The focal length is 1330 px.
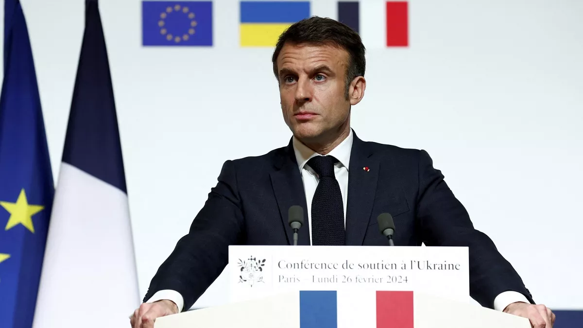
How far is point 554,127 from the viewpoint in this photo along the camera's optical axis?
25.9 feet

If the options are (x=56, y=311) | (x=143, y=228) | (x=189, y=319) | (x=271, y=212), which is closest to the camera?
(x=189, y=319)

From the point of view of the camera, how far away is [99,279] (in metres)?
6.68

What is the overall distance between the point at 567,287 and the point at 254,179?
315 cm

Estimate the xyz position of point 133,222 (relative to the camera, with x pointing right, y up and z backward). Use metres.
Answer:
(-0.92, -0.34, -7.76)

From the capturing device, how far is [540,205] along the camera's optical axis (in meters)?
7.80

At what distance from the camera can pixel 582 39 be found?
26.5 ft

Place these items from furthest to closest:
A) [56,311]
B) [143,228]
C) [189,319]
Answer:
[143,228]
[56,311]
[189,319]

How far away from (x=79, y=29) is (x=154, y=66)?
51 cm

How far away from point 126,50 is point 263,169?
3.00m

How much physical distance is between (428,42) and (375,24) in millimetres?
342

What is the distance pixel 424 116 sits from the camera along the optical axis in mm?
7883

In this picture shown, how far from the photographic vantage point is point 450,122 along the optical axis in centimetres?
788

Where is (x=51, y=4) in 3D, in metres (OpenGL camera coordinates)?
(-1.46, 0.97, -8.08)

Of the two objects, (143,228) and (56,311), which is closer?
(56,311)

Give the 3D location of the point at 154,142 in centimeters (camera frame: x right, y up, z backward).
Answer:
(-81, 13, -787)

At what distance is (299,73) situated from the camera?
493 cm

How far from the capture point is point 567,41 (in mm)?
8039

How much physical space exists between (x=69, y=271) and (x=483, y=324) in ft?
12.5

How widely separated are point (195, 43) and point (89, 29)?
39.2 inches

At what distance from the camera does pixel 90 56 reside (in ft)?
23.4

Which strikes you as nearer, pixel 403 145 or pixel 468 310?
pixel 468 310

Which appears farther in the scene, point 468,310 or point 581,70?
point 581,70
